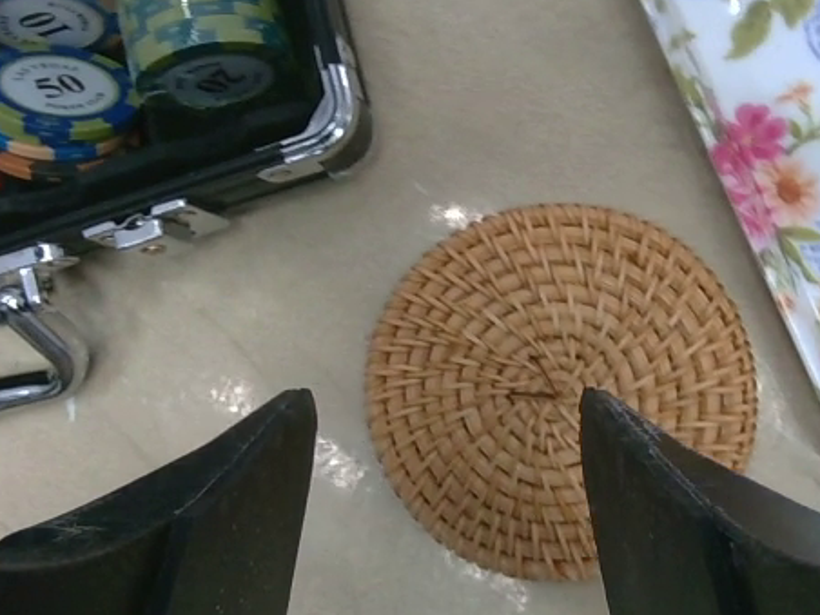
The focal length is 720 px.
To move the round woven coaster at <543, 302> farther from the frame's centre, would a left or right pan of the camera help?
(A) left (B) right
(A)
With pixel columns counted from the left edge, is the centre column minus the round woven coaster at <543, 302>'s column negative or positive?
(A) positive (B) negative
(B)
